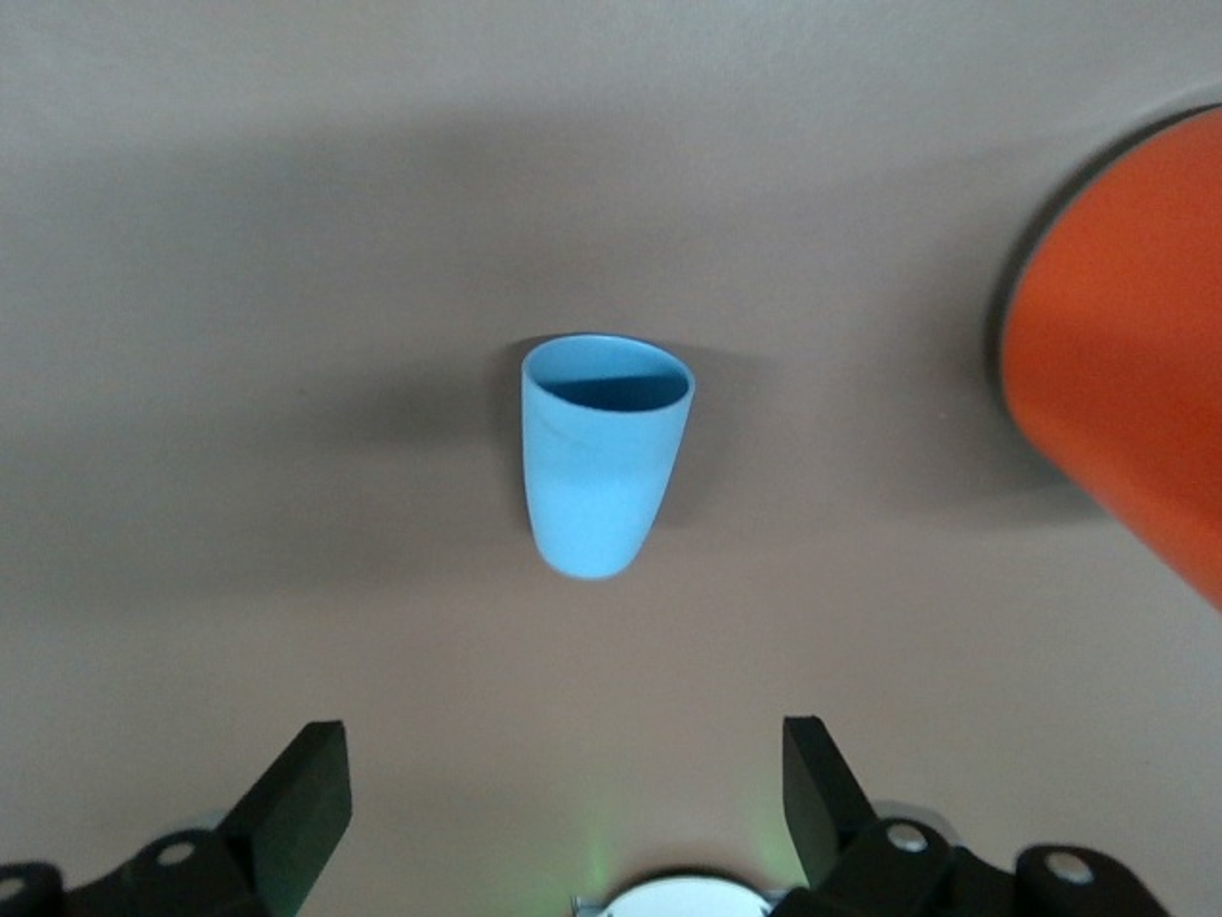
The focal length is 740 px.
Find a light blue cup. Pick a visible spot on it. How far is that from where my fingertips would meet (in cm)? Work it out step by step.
Where the fingertips would meet: at (567, 730), depth ≈ 16.4 cm
Light blue cup: at (587, 430), depth ≈ 31.4 cm
Ahead = object depth - fingertip depth = 31.4 - 16.4 = 15.0 cm
Right of the fingertips ≈ -0.1 cm
Down from the fingertips ≈ -7.3 cm
Total distance = sqrt(ahead^2 + right^2 + down^2) = sqrt(15.0^2 + (-0.1)^2 + (-7.3)^2) = 16.7 cm
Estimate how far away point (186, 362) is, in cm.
37.2
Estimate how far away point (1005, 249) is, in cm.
33.9
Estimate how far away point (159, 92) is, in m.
0.311
